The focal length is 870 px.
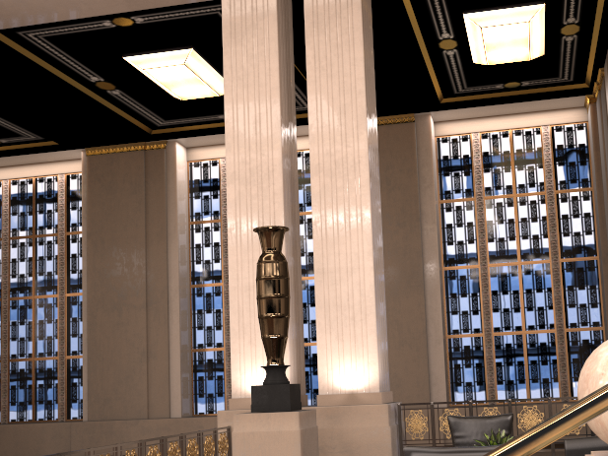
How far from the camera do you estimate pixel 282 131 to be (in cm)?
1041

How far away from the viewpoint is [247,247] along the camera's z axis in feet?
33.6

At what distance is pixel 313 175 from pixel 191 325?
8.73 m

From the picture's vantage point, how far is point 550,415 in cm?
911

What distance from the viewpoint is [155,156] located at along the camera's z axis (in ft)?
60.0

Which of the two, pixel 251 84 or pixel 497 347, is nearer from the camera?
pixel 251 84

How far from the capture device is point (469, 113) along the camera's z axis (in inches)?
668

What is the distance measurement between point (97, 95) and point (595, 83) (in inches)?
350

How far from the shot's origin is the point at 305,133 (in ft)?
59.0

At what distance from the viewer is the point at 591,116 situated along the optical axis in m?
16.0

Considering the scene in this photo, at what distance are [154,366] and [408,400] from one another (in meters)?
5.19

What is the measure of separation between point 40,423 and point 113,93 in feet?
22.6

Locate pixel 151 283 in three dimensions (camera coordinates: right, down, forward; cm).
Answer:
(-309, 113, 1784)

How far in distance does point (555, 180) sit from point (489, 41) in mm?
4328

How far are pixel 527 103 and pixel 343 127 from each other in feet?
24.5

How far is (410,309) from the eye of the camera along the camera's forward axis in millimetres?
16303

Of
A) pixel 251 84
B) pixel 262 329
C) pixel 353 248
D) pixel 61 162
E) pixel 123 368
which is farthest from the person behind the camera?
pixel 61 162

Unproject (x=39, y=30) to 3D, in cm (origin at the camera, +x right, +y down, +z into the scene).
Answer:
(-382, -286, 1308)

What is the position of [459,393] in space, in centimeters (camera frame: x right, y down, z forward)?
(300, 319, 1644)

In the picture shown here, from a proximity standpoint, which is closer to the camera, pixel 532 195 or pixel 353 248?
pixel 353 248

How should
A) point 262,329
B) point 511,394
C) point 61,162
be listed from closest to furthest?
1. point 262,329
2. point 511,394
3. point 61,162

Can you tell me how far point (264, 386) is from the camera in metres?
8.37

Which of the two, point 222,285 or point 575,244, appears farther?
point 222,285
